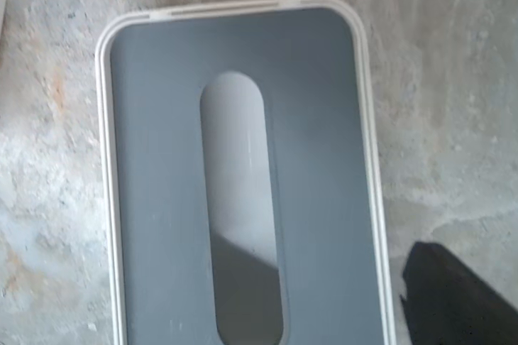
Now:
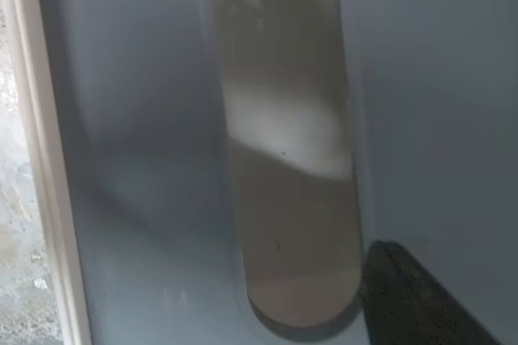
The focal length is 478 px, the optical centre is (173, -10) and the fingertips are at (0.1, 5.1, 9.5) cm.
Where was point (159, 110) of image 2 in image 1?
[173, 213]
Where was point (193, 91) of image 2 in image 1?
[191, 205]
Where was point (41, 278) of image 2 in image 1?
[93, 323]
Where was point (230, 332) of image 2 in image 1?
out of view
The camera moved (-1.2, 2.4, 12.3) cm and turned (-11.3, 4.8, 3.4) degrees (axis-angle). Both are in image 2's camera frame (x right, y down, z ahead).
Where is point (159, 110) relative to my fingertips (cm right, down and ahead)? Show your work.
Same point in image 1: (173, 213)
Lens distortion: small, but non-square pixels can throw off triangulation
Depth by eye ≈ 11.7 cm
Right of the camera ≈ -0.3 cm
Down from the camera ≈ 2.7 cm
From the fingertips = (right, down, depth) − fingertips = (-0.3, 2.7, 11.7) − (0.1, 5.1, 9.5) = (-0.4, -2.4, 2.2) cm
If I closed now, would that point be between the fingertips? no
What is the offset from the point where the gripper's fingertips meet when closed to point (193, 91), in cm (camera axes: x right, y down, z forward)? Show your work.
Same point in image 1: (191, 205)
Lens distortion: small
With the camera's turn undone = (191, 205) rotated by (11.3, -4.8, -3.4) degrees = (160, 99)
Disparity in x = 160 − 193 = -33 px
Pixels from centre = 160 − 173 = -13 px
Depth = (focal length × move right − pixels from centre × move ahead) ÷ disparity = (478 × (-1.2) − (-13) × 12.3) ÷ (-33) = (-573.6 − (-159.9)) ÷ (-33) = -413.7 ÷ (-33) = 12.5 cm
Right of the camera = (x − centre x) × depth ÷ focal length = (193 − 173) × 12.5 ÷ 478 = 0.5 cm
Down from the camera = (y − centre y) × depth ÷ focal length = (91 − (-10)) × 12.5 ÷ 478 = 2.6 cm
From the fingertips = (right, down, depth) − fingertips = (0.5, 2.6, 12.5) − (0.1, 5.1, 9.5) = (0.4, -2.5, 3.0) cm
If I closed now, would that point be between the fingertips? no
